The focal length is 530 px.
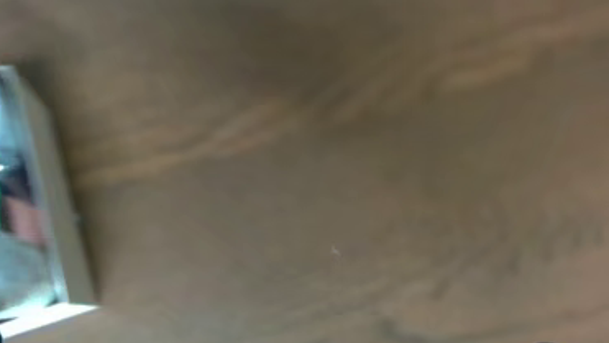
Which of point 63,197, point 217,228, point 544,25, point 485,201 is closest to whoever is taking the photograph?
point 63,197

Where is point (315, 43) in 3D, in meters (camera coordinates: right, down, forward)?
(0.010, -0.124, 0.525)

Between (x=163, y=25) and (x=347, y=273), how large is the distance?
29.2cm

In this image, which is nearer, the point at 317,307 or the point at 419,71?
the point at 317,307

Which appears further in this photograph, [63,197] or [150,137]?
[150,137]

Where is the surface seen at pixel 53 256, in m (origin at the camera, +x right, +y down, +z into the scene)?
(-0.175, 0.060, 0.356)

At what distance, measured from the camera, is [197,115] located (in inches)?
19.29

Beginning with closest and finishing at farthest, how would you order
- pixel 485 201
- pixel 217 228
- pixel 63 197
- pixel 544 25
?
pixel 63 197 < pixel 217 228 < pixel 485 201 < pixel 544 25

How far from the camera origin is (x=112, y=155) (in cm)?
47.0

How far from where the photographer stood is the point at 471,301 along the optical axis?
0.473 m

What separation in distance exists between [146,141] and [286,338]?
0.214 metres

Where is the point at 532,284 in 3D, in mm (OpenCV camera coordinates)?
(199, 100, 483)

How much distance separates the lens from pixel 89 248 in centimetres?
44.5

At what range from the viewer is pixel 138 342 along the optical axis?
1.409ft

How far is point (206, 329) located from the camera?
17.29 inches

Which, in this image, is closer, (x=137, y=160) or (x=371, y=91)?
(x=137, y=160)

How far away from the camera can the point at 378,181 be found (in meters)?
0.493

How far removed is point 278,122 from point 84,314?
0.240 meters

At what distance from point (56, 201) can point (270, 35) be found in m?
0.253

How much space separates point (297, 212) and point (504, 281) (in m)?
0.191

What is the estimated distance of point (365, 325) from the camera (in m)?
0.456

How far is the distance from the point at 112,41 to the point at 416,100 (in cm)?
29.6

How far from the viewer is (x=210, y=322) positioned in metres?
0.441
